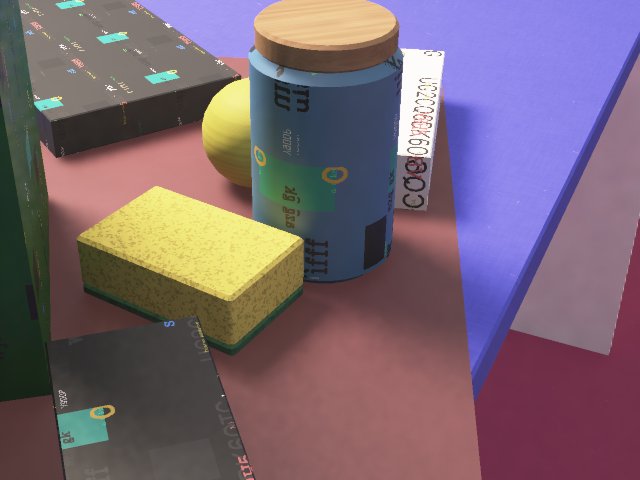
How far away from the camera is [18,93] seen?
0.503 m

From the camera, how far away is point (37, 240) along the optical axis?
1.695ft

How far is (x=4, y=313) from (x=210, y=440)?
14.8cm

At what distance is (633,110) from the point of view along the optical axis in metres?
1.338

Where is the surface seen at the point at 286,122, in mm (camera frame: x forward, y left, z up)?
(521, 17, 61)

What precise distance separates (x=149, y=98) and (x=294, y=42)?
24.1 cm

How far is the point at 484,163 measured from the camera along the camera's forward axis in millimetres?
702

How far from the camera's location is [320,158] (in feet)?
1.729

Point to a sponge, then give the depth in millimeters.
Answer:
(193,266), 524 millimeters

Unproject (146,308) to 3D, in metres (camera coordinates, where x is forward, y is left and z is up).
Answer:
(0.541, 0.093, -0.037)

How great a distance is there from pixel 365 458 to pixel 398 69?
200 millimetres

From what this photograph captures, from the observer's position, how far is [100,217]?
0.634 metres

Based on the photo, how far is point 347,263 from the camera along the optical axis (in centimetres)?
56.5

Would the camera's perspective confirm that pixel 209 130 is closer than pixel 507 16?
Yes

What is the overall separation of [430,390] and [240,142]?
210 millimetres

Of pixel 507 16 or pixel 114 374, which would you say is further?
pixel 507 16

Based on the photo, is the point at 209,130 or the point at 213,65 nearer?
the point at 209,130

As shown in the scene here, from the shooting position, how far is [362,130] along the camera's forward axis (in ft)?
1.716
